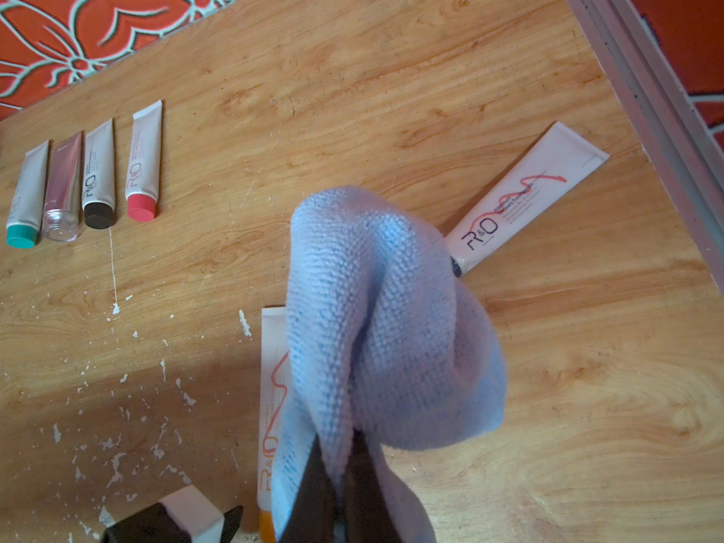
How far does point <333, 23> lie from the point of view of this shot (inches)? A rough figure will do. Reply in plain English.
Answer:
The scene depth at point <333, 23> is 14 inches.
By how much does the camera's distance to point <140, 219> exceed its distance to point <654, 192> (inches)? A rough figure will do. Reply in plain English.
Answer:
The difference in camera distance, point <140, 219> minus point <654, 192>, is 3 inches.
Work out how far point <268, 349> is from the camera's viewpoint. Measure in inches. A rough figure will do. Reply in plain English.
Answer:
The estimated depth of point <268, 349> from the camera is 11 inches.
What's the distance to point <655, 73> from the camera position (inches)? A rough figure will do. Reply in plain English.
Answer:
Point <655, 73> lies at roughly 12 inches from the camera.
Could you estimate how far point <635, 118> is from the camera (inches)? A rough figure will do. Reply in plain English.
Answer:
The scene depth at point <635, 118> is 11 inches.
